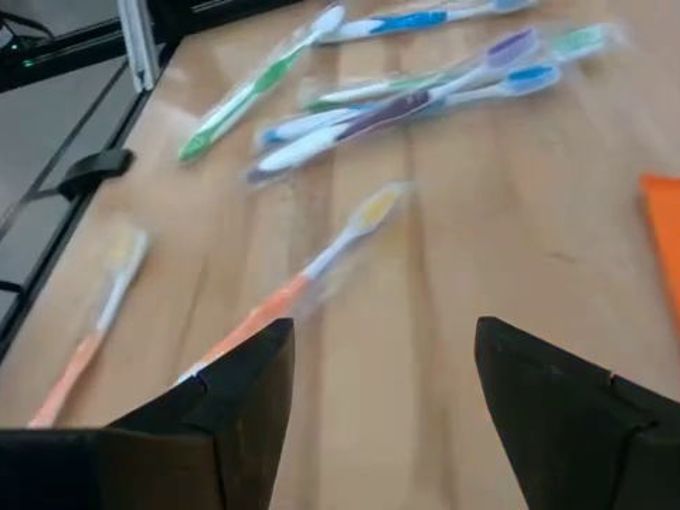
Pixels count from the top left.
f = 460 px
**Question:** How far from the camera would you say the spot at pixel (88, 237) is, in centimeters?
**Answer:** 29.8

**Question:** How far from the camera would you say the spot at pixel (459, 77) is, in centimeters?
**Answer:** 28.8

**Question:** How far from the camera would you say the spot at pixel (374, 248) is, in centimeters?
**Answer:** 22.3

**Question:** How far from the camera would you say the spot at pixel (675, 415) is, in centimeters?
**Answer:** 6.1

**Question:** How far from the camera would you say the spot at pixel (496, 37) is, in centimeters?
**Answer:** 31.8

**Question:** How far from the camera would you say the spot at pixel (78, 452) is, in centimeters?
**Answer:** 3.5

